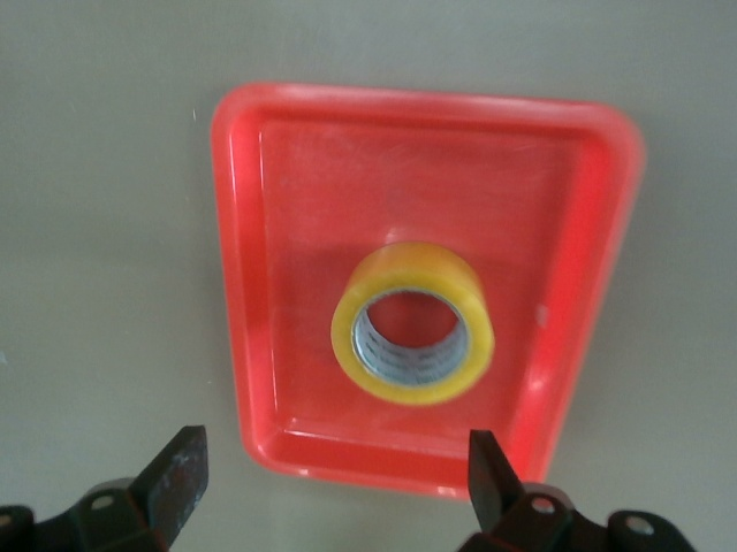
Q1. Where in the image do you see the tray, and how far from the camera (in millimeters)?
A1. [242, 288], 332 mm

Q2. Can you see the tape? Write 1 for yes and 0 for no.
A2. 1

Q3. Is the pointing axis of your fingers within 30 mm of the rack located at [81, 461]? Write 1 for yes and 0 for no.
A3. not in this picture

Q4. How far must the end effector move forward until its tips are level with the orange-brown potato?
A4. not in frame

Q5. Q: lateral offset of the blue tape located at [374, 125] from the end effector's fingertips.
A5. no blue tape in this image

